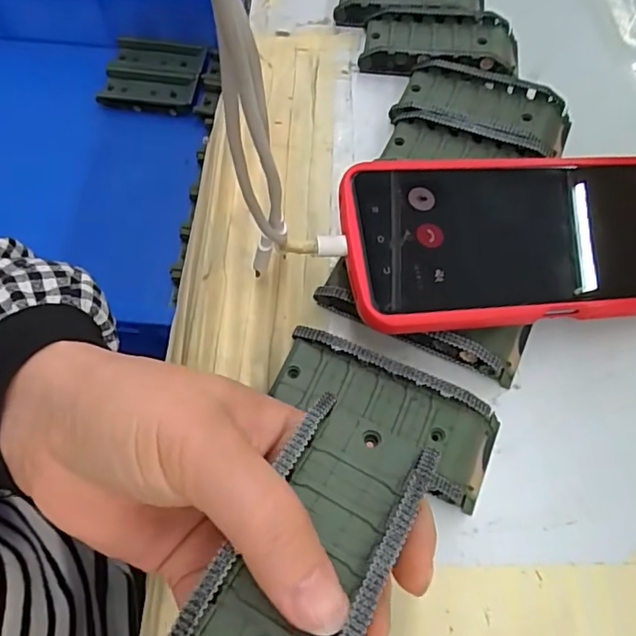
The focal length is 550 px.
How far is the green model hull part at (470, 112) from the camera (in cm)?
31.3
